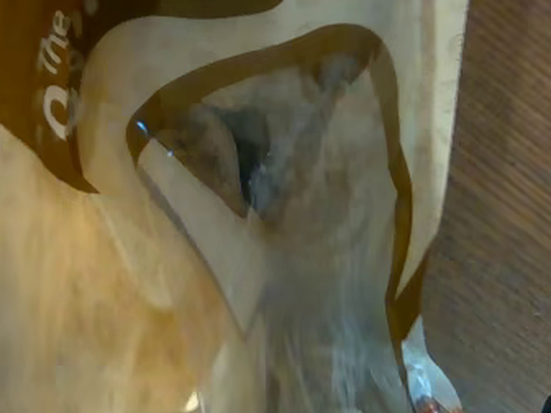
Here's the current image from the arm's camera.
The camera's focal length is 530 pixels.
> Give the depth of the surface at (x=466, y=236) relative to the camera.
13.3 cm
> The surface at (x=491, y=300) is how far from the camera?
13.4 cm
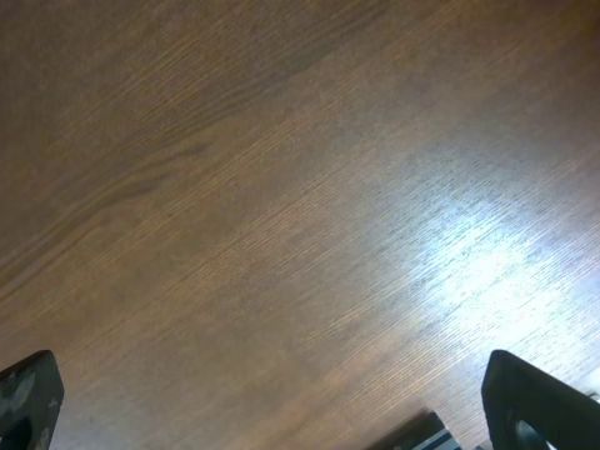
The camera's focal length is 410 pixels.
> Give the depth of the surface at (x=280, y=303) relative to the camera.
34.5 cm
> The surface at (x=235, y=68) is how far from the camera?
30.1 cm
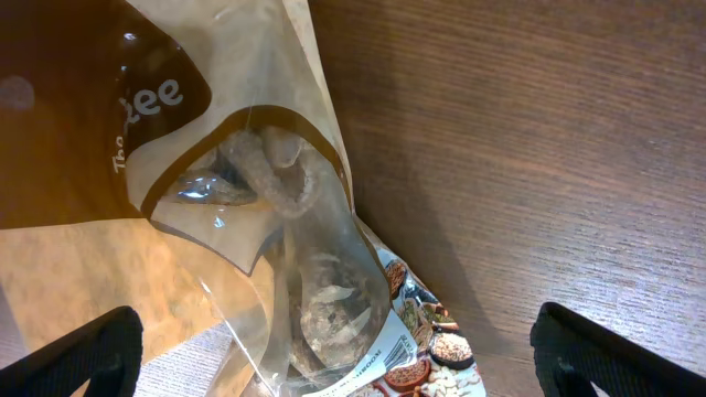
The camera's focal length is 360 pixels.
> Give the depth of the surface at (x=382, y=135) relative to the camera.
14.7 cm
> The surface at (x=644, y=318) is how far from the camera?
16.3 cm
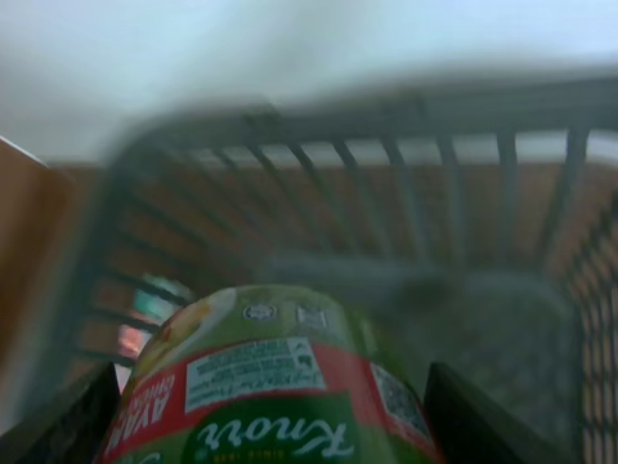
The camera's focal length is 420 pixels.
> Give the depth of the surface at (x=591, y=138) relative to the camera.
25.2 cm
> The surface at (x=99, y=325) is how far from the camera?
36.0 cm
